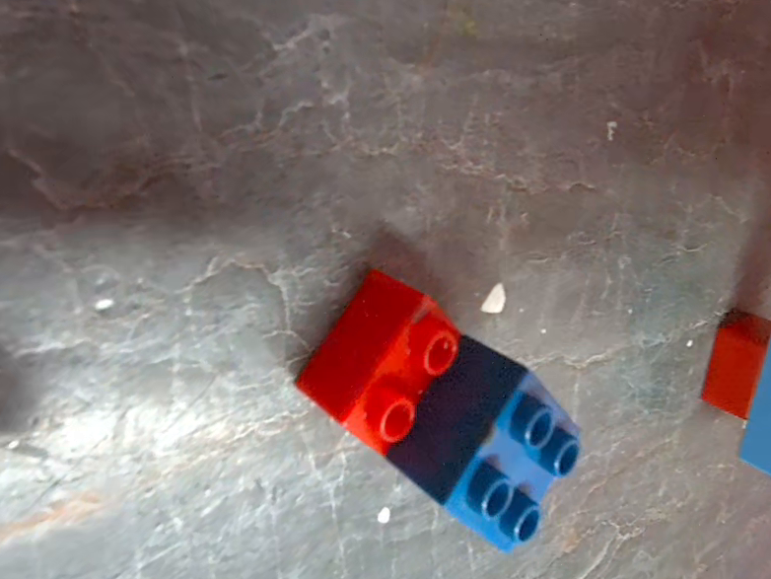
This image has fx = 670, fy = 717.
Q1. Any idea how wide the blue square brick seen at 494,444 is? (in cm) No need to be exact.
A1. 3

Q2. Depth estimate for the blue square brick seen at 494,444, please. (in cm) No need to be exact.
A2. 14

